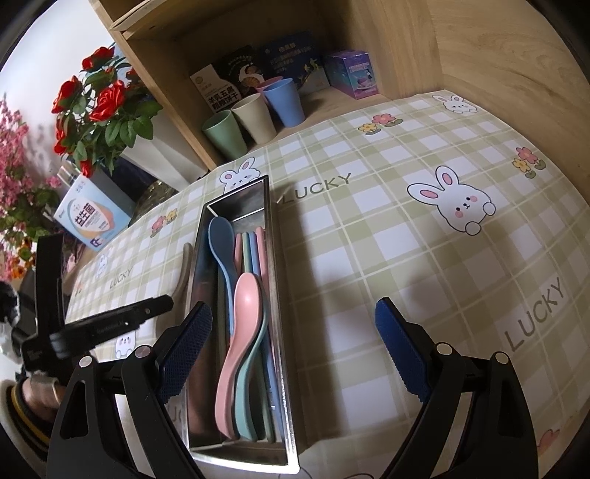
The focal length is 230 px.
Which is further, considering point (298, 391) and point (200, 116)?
point (200, 116)

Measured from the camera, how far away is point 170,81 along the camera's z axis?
315 mm

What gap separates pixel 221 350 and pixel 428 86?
0.580m

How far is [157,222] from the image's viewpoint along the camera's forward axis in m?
0.416

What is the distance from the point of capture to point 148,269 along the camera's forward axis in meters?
0.330

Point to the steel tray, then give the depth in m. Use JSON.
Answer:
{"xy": [270, 235], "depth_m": 0.203}

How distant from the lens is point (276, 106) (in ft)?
1.383

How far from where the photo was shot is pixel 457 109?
270 mm

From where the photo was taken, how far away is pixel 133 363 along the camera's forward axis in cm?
6.0

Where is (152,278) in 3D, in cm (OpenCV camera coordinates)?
(-21.7, 5.3, 31.0)

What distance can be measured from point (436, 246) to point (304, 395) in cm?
16.7

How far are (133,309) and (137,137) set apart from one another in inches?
13.52

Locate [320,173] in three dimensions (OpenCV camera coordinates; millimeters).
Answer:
(39, -95, 291)

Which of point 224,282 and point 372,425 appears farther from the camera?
point 224,282

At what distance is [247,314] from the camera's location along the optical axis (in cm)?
18.1

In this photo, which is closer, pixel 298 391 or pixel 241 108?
pixel 298 391

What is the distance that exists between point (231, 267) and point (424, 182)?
9.17 inches

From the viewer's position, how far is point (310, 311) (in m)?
0.189
